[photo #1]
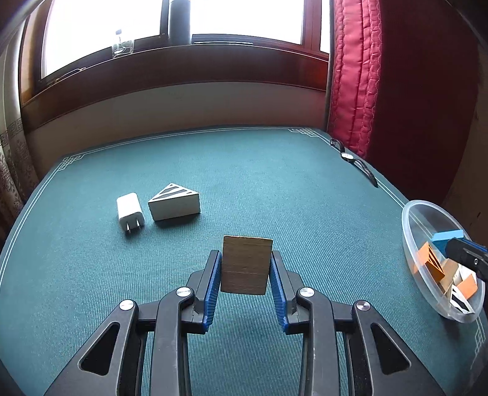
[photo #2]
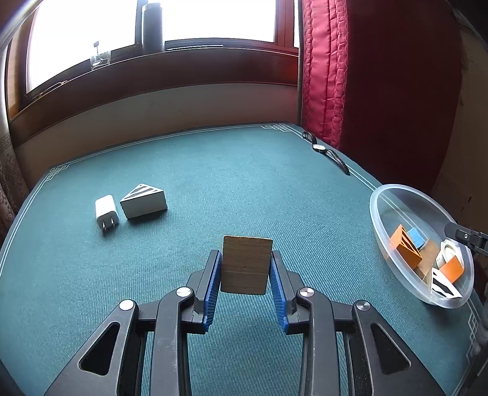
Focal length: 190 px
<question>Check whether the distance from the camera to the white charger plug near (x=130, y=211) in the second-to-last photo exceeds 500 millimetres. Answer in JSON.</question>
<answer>{"answer": false}</answer>
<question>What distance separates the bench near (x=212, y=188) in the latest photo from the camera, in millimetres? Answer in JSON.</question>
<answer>{"answer_mm": 272}</answer>
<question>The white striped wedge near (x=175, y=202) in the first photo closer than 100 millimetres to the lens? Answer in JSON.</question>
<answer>{"answer": false}</answer>
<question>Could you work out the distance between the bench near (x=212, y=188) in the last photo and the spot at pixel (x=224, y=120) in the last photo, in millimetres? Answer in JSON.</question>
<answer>{"answer_mm": 335}</answer>
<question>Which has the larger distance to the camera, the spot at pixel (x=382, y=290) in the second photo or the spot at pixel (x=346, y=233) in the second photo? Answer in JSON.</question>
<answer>{"answer": "spot at pixel (x=346, y=233) in the second photo"}</answer>
